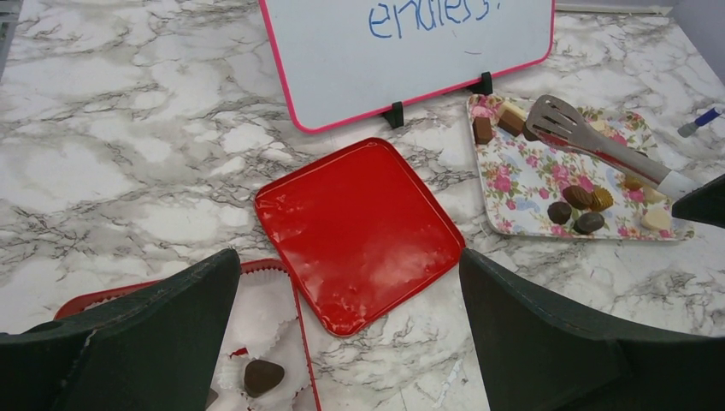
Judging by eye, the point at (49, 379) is 5.9 cm from the camera.
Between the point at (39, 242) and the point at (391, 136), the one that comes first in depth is the point at (39, 242).
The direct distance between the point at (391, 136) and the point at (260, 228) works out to 20.3 cm.
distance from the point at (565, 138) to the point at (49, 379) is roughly 40.1 cm
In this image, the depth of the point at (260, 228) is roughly 39.7 cm.
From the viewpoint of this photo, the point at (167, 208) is 38.9 cm away.
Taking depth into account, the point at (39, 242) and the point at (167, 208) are 11.5 cm apart.
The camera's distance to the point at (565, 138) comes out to 36.0 cm.
